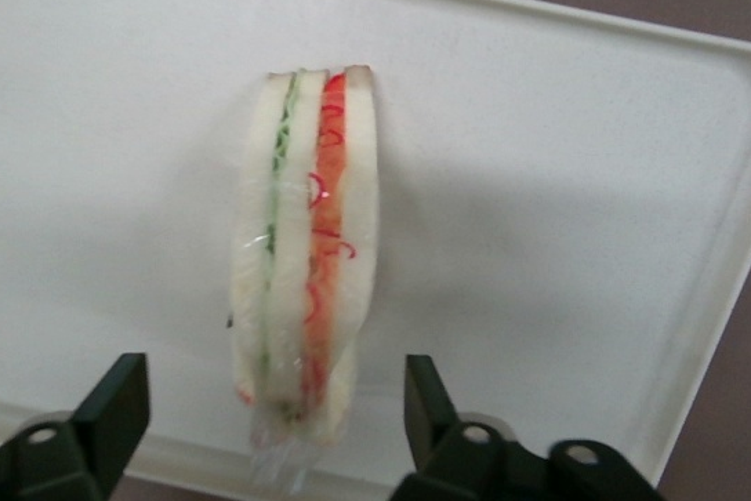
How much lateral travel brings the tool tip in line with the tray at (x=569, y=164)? 123 millimetres to the right, more or less.
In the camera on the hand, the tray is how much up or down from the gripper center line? Go 54 millimetres up.
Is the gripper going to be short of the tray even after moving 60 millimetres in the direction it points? Yes
